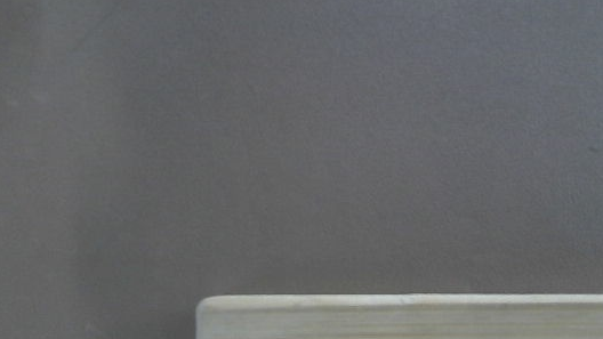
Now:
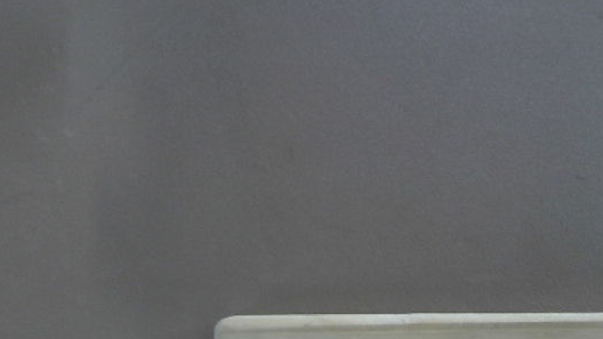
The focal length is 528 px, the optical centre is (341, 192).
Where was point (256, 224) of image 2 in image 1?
[243, 197]
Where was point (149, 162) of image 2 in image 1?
[127, 129]
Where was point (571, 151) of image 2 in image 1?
[584, 121]
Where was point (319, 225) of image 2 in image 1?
[311, 198]
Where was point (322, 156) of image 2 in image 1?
[316, 125]
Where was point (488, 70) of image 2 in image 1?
[496, 33]
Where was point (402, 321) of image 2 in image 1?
[401, 301]
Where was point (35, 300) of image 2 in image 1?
[2, 278]
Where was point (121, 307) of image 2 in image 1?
[95, 286]
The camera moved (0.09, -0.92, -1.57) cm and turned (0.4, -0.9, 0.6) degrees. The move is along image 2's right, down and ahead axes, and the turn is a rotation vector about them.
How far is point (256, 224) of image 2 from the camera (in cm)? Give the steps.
Same point in image 1: (243, 197)
Lens distortion: small
Corrected for the turn = (243, 197) rotated by (-0.4, 0.9, -0.6) degrees = (252, 202)
Disparity in y = 202 − 224 = -22 px
Pixels from centre = 202 − 192 = 10 px
Depth = (focal length × move down − pixels from centre × move ahead) / disparity = (528 × (-0.92) − 10 × (-1.57)) / (-22) = (-485.76 − (-15.7)) / (-22) = -470.06 / (-22) = 21.4 cm
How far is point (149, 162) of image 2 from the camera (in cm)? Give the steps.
Same point in image 1: (127, 129)
Lens distortion: small
Corrected for the turn = (127, 129) rotated by (-0.4, 0.9, -0.6) degrees = (136, 135)
Disparity in y = 135 − 162 = -27 px
Pixels from centre = 135 − 192 = -57 px
Depth = (focal length × move down − pixels from centre × move ahead) / disparity = (528 × (-0.92) − (-57) × (-1.57)) / (-27) = (-485.76 − 89.49) / (-27) = -575.25 / (-27) = 21.3 cm
